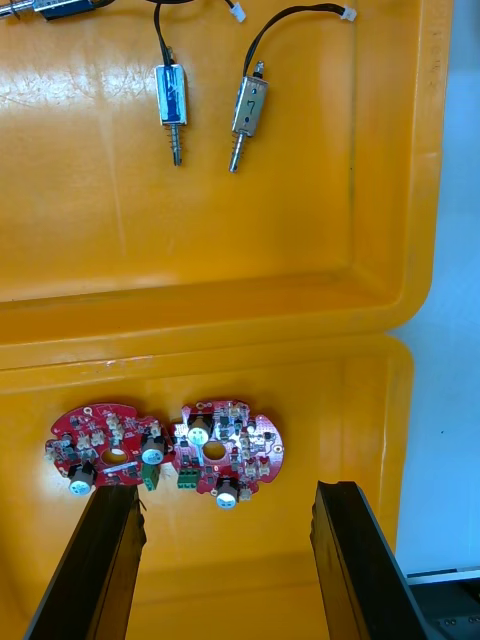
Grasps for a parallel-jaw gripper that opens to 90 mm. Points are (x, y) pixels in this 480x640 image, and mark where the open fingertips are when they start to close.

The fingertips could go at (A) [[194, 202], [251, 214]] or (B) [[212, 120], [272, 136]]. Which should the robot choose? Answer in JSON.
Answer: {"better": "B", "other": "misses"}

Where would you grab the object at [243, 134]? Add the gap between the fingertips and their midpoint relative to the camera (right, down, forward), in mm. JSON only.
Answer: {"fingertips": [[212, 118], [271, 136]], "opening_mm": 37, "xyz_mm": [7, -110, 235]}

